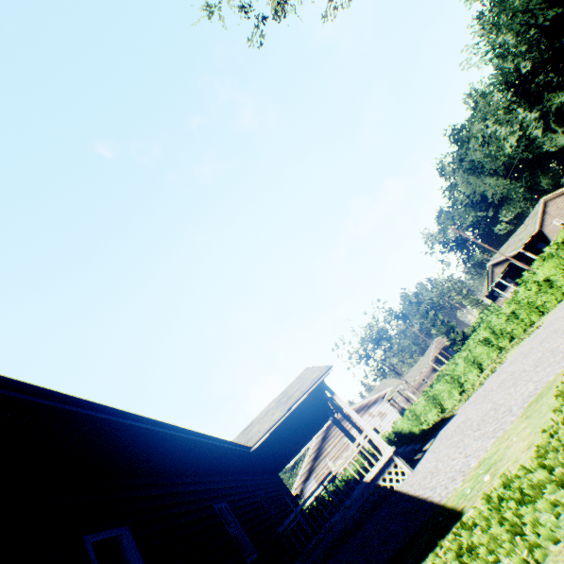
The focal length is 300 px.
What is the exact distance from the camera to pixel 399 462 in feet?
34.5

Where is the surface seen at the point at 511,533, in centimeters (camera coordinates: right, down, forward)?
(201, 220, 264)

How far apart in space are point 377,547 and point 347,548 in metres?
3.03

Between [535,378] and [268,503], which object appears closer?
[535,378]

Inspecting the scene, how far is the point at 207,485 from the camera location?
8995mm

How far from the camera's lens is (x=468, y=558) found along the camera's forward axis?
2906 mm

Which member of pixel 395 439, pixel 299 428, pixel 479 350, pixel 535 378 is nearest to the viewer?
pixel 535 378

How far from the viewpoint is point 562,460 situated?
280 centimetres

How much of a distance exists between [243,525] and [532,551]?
914cm

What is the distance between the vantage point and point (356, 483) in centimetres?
1505

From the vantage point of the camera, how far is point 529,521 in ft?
8.00

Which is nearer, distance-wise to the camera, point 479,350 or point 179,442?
point 179,442

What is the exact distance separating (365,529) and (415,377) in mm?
70132

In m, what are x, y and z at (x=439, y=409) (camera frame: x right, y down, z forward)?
(11.92, 9.66, 22.80)

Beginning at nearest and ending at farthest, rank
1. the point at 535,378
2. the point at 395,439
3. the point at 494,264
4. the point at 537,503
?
the point at 537,503, the point at 535,378, the point at 395,439, the point at 494,264

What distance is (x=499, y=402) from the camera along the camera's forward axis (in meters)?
8.38

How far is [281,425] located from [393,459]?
14.3 feet

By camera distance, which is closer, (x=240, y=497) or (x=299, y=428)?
(x=240, y=497)

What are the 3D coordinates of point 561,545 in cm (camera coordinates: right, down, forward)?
(201, 190, 217)

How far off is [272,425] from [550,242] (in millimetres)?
51653

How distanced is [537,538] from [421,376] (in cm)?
7815

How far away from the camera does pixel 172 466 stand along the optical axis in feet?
23.8

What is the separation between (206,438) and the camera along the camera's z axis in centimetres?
754
